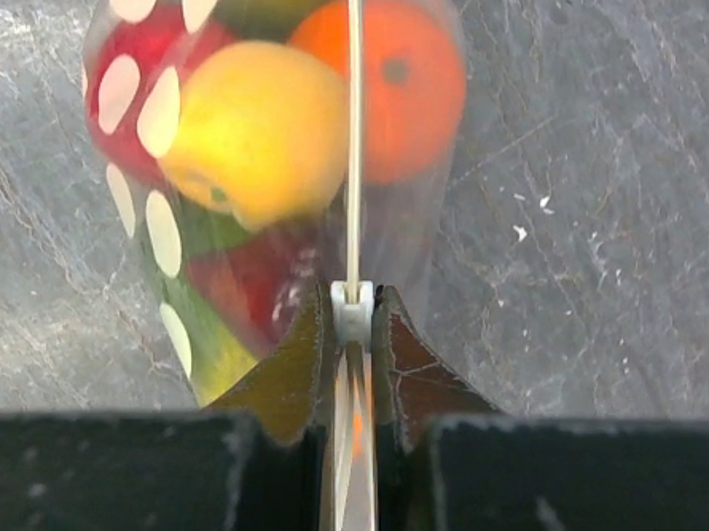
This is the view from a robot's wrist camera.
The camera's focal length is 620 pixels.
Measured from the camera, the farther of the point at (488, 305) and the point at (23, 120) is the point at (488, 305).
From the viewpoint of this photo, the point at (156, 56) is 20.0cm away.
The point at (31, 482) is at a depth of 3.3cm.
Seen from the camera, the point at (472, 305) lies at a depth of 39.3cm.
